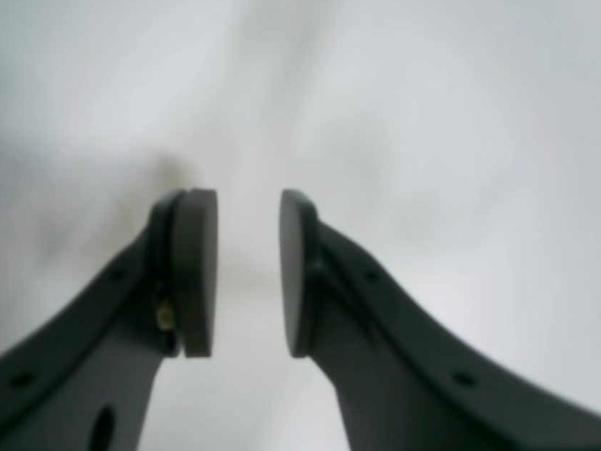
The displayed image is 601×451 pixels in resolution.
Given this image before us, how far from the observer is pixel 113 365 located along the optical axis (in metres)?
0.065

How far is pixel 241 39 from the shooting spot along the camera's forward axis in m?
0.189

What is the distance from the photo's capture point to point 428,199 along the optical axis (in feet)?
0.690

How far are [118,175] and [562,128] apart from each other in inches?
9.00

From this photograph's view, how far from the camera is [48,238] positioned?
0.553ft

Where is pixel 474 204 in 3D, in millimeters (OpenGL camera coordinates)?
(87, 10, -216)

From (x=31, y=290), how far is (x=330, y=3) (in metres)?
0.199

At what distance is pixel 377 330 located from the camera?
0.226 feet

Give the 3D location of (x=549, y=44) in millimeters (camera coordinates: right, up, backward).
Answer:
(128, 94, -227)

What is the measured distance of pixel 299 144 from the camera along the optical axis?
0.195m

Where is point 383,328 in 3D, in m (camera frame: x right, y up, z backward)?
(0.014, -0.017, -0.069)

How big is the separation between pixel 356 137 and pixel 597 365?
0.181 meters

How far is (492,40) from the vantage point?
21.9cm

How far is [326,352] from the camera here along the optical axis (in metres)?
0.090

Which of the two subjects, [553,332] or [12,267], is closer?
[12,267]

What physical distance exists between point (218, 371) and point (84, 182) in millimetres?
110

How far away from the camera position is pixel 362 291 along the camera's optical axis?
0.078 m

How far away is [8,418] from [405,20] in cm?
22.6

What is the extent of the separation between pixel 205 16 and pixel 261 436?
0.675ft
